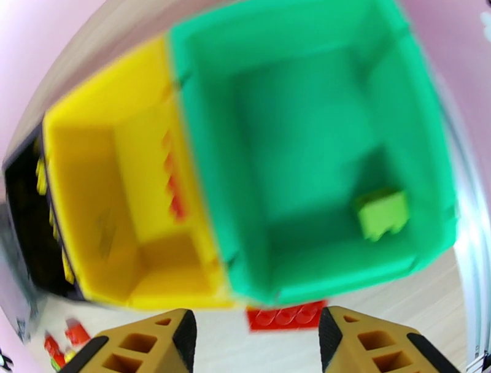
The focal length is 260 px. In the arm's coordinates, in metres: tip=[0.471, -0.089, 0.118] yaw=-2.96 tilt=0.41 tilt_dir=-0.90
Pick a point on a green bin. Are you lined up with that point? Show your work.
Green bin: pixel (294, 123)
Where the gripper would land: (284, 243)
Offset right in the picture ~ 0.008 m
Offset up in the picture ~ 0.087 m
Picture right, in the arm's axes = (cos(yaw), sin(yaw)) = (cos(-2.96), sin(-2.96)) = (-0.984, -0.181)
Picture up, in the arm's axes = (-sin(yaw), cos(yaw)) = (0.181, -0.984)
Move = offset right * picture right + offset up * picture up = 0.008 * (-0.984, -0.181) + 0.087 * (0.181, -0.984) = (0.008, -0.087) m
New position = tip + move = (0.471, -0.089) + (0.008, -0.087) = (0.479, -0.176) m
Distance to move = sqrt(0.008**2 + (-0.087)**2) = 0.087 m
Lined up (within 0.02 m)? 0.087 >= 0.02, so no
